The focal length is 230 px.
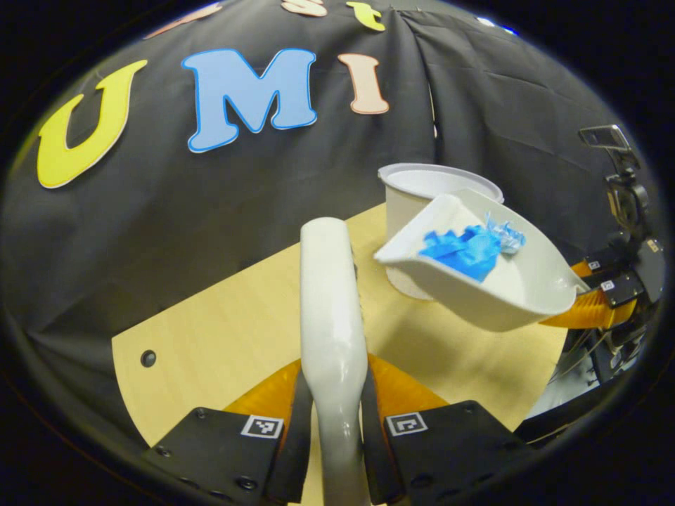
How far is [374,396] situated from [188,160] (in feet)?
1.743

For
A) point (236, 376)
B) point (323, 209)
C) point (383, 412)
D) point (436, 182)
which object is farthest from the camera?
point (323, 209)

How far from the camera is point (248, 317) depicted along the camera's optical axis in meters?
0.441

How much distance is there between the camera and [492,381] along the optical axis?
277 millimetres

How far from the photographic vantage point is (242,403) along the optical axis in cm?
7.4

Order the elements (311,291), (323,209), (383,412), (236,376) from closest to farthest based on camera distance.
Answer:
(383,412)
(311,291)
(236,376)
(323,209)

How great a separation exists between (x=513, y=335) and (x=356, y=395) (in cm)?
47.1

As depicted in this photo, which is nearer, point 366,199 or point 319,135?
point 319,135

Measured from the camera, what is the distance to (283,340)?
39.7 cm

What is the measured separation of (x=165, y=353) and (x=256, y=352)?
0.779 ft

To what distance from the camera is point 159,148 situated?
30.3 centimetres

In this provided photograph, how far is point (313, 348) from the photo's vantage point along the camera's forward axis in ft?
0.365

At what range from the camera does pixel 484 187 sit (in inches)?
15.41

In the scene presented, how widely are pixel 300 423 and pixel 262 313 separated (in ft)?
1.369

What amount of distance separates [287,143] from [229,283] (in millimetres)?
434

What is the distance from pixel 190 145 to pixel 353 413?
1.786ft

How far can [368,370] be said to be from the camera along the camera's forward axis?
114 millimetres

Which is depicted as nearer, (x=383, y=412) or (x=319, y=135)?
(x=383, y=412)

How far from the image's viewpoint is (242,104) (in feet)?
1.212

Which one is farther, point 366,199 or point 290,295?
point 366,199

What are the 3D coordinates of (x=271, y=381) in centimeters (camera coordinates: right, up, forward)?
(-3.5, -8.0, 9.9)

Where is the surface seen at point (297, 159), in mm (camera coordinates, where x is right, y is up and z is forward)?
(-104, 277, 531)

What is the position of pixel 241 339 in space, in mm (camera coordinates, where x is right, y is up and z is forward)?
(-196, -201, 397)
